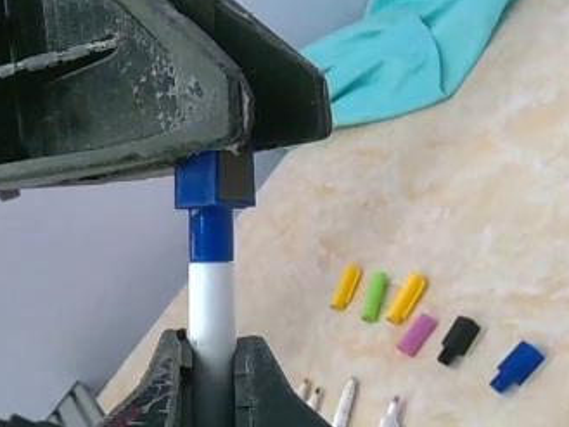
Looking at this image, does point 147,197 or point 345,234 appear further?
point 147,197

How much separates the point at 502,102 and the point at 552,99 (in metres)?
0.049

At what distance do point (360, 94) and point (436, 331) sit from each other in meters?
0.351

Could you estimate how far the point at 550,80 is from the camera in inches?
22.54

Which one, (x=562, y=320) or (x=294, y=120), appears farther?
(x=562, y=320)

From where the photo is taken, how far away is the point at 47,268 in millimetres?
777

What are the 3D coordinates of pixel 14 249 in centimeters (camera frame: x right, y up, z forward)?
(-30.9, -4.1, 75.7)

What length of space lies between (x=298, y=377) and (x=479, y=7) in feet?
1.334

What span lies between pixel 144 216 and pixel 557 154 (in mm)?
491

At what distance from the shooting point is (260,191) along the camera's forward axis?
81.3 cm

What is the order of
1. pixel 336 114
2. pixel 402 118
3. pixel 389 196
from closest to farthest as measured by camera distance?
pixel 389 196
pixel 402 118
pixel 336 114

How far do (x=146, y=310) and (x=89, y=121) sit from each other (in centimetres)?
72.8

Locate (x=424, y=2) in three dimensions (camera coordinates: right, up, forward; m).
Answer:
(0.159, 0.241, 0.808)

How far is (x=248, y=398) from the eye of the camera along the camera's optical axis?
105 mm

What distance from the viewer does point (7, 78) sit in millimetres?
150

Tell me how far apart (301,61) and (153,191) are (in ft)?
2.347

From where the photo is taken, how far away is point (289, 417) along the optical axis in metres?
0.096

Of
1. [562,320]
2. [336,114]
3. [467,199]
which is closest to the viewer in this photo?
[562,320]

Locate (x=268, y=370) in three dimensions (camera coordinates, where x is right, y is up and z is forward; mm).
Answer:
(-3, -28, 120)

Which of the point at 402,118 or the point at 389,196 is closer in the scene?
the point at 389,196

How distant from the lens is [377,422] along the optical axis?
44.7 centimetres

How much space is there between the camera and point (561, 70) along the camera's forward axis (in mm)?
572

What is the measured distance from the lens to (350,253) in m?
0.600
